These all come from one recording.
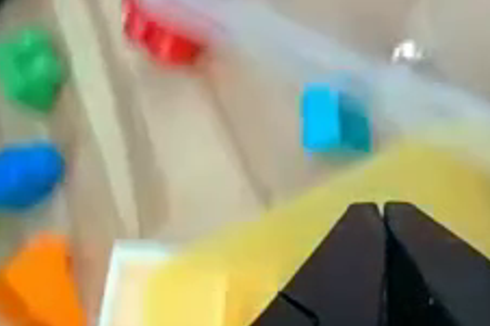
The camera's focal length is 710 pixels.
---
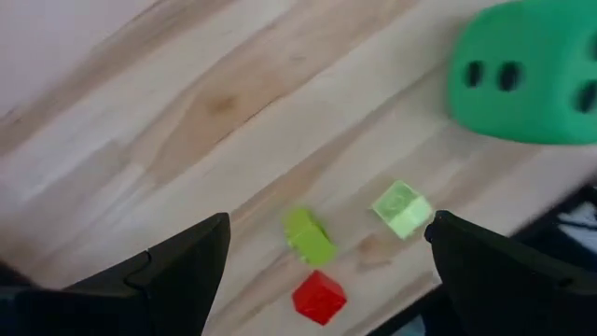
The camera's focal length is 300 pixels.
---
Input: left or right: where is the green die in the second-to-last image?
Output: left
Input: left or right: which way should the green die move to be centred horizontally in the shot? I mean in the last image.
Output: left
